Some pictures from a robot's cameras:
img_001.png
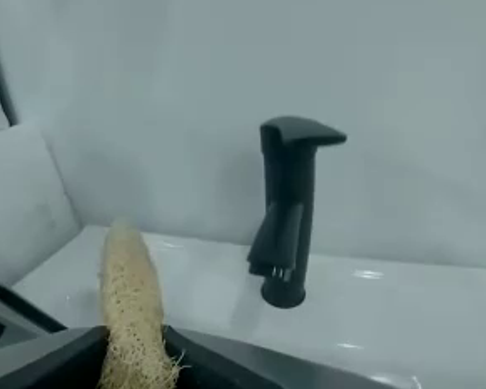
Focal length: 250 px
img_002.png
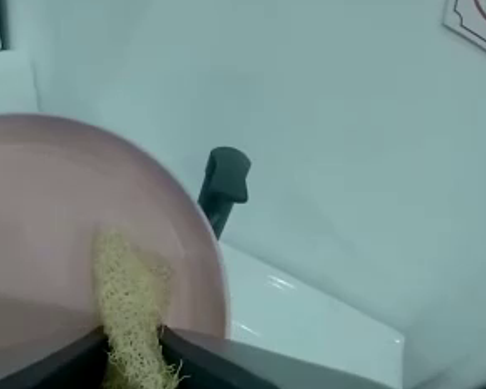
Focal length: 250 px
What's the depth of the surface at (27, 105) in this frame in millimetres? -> 351 millimeters.
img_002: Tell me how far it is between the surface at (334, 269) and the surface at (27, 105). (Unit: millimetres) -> 607 millimeters.
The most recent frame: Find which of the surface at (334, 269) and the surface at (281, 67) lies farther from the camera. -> The surface at (334, 269).
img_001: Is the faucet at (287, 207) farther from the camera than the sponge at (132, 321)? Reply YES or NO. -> YES.
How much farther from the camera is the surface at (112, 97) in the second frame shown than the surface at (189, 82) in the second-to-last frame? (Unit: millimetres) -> 61 millimeters.
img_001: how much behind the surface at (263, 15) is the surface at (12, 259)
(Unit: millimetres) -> 56 millimeters.
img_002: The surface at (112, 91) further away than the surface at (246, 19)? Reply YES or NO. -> YES.
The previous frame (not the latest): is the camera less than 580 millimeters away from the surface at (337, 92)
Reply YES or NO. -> YES.
